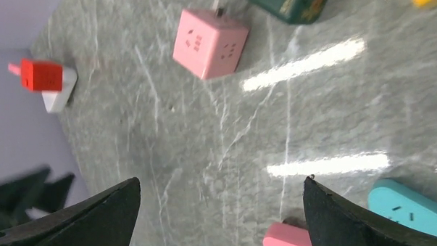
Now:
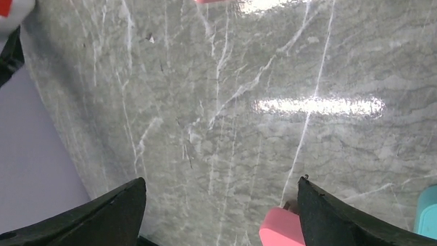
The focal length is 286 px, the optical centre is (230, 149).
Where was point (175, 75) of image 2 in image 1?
[190, 132]
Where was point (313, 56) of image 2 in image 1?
[282, 105]
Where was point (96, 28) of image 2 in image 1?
[130, 107]
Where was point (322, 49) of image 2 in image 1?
[287, 99]
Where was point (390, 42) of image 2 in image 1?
[325, 89]
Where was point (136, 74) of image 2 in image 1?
[161, 136]
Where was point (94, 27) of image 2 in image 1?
[129, 107]
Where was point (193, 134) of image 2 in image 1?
[207, 177]
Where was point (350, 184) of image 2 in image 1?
hidden
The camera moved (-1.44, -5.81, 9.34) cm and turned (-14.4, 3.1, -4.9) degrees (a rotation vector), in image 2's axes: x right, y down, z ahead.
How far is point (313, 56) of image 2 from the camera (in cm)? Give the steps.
In image 1: (282, 105)
Lens distortion: small
Without the rotation = (282, 105) rotated by (14.4, -3.1, 4.9) degrees = (276, 32)
Shift in x = 276 − 313 = -37 px
Pixels from centre = 276 − 230 = 46 px
Depth = (focal length × move right − pixels from centre × move ahead) ÷ shift = (286 × (-1.44) − 46 × 9.34) ÷ (-37) = (-411.84 − 429.64) ÷ (-37) = -841.48 ÷ (-37) = 22.7 cm
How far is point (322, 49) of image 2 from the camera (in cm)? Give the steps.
In image 1: (287, 99)
Lens distortion: small
Without the rotation = (287, 99) rotated by (14.4, -3.1, 4.9) degrees = (282, 26)
Shift in x = 282 − 322 = -40 px
Pixels from centre = 282 − 230 = 52 px
Depth = (focal length × move right − pixels from centre × move ahead) ÷ shift = (286 × (-1.44) − 52 × 9.34) ÷ (-40) = (-411.84 − 485.68) ÷ (-40) = -897.52 ÷ (-40) = 22.4 cm
